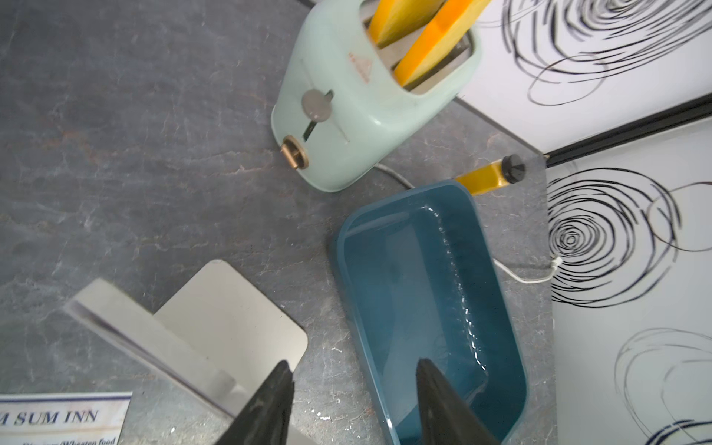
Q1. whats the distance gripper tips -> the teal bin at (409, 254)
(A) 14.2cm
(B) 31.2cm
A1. (B)

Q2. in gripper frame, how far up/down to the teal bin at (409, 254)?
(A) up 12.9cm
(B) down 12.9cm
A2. (B)

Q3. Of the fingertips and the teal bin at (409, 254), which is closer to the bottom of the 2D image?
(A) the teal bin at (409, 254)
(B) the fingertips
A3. (B)

